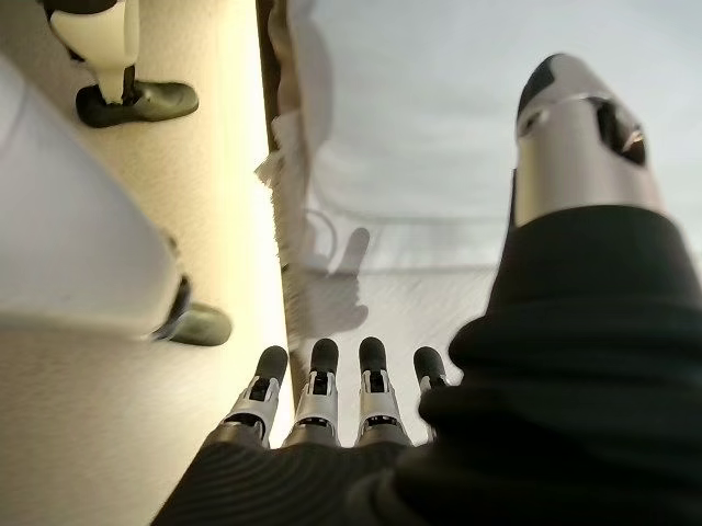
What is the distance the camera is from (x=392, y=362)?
0.907 ft

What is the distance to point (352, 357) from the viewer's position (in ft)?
0.921
